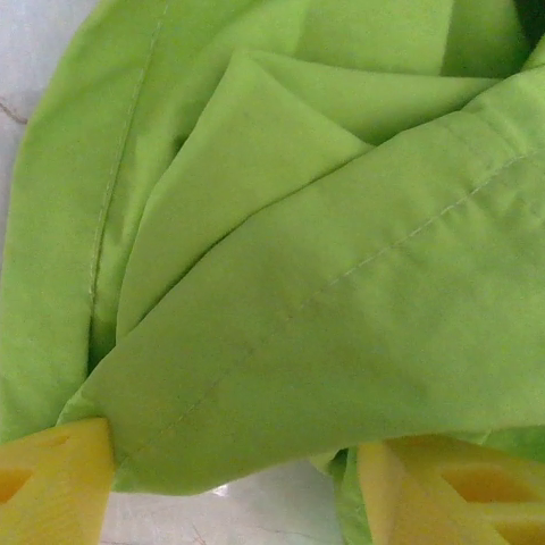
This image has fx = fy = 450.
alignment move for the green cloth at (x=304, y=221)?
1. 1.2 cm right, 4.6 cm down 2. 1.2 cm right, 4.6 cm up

2.

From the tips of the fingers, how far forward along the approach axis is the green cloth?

0.8 cm

